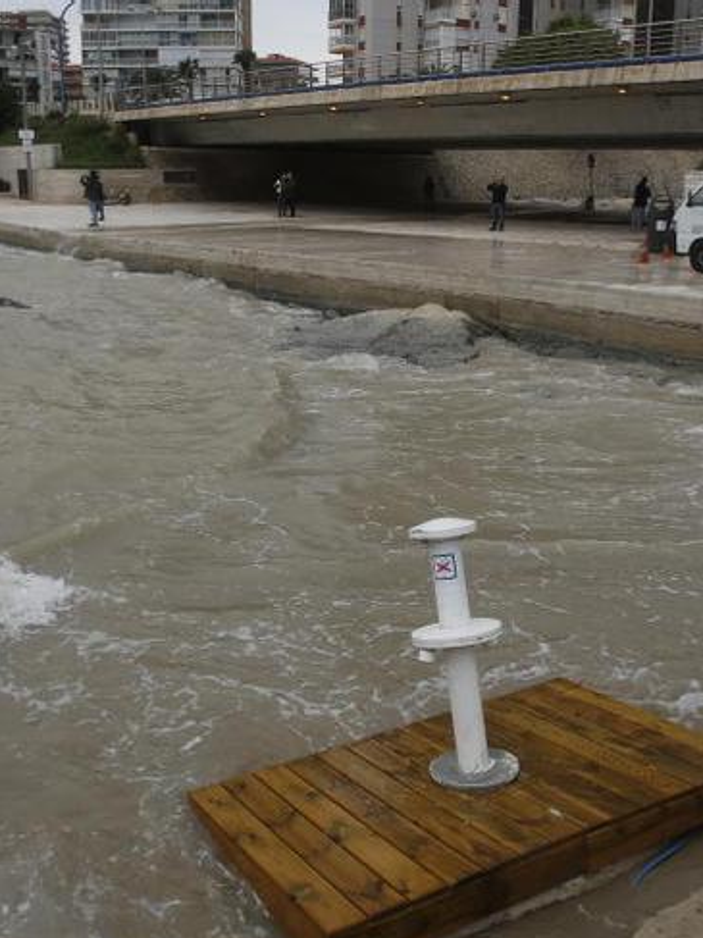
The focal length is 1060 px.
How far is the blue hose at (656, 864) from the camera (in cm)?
432.8
